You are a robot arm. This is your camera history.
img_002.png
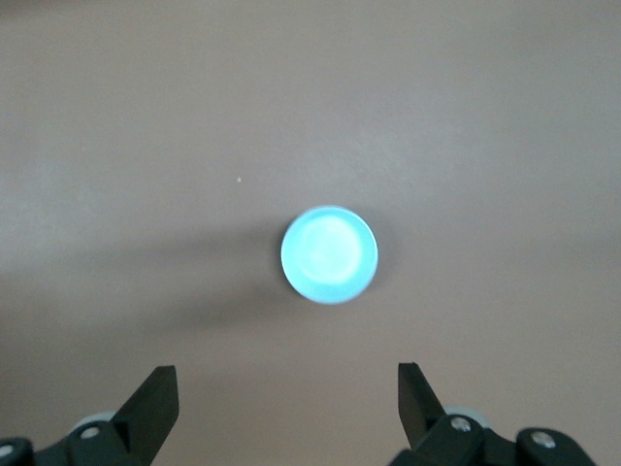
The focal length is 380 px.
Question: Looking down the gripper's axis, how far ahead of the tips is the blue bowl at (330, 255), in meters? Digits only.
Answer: 0.345

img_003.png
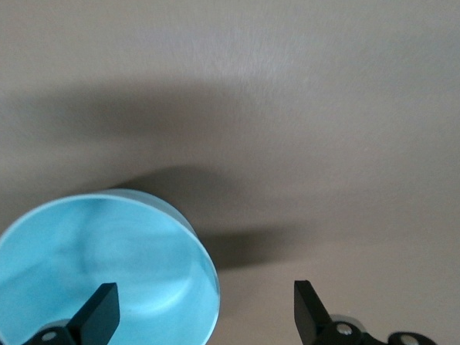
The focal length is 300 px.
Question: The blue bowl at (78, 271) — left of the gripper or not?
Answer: yes

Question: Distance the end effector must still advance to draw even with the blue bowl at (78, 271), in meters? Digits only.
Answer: 0.034

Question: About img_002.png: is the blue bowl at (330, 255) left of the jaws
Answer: no

